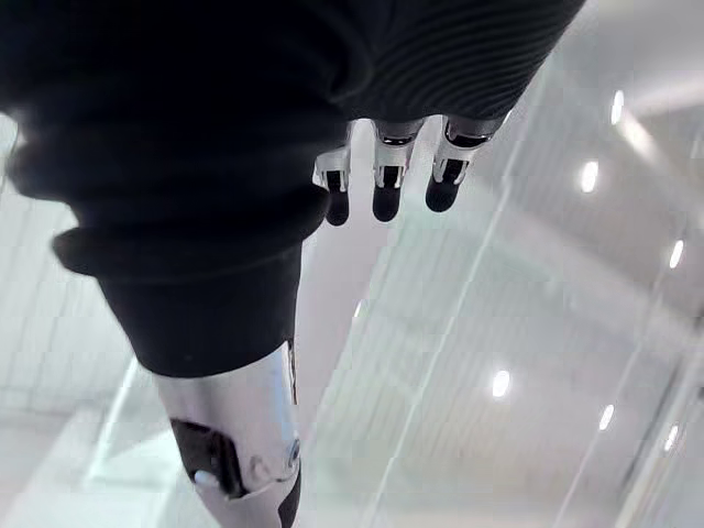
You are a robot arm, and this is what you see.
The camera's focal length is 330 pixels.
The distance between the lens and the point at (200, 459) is 0.074m.
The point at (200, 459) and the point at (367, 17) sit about 0.092m from each other.
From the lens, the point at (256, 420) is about 0.075m away.
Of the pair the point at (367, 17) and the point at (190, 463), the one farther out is the point at (190, 463).
